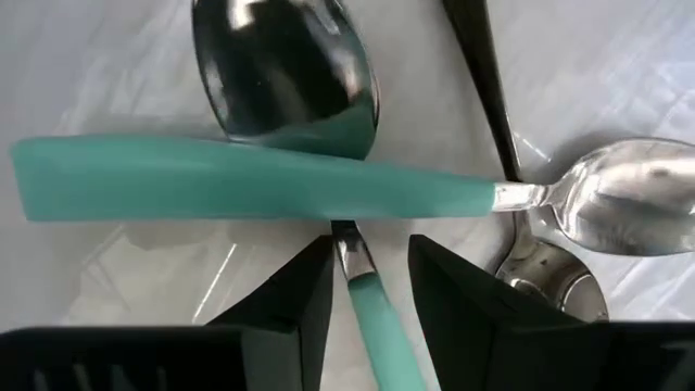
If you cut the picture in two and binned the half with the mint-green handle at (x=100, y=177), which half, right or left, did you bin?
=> left
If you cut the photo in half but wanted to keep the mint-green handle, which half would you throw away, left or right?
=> right
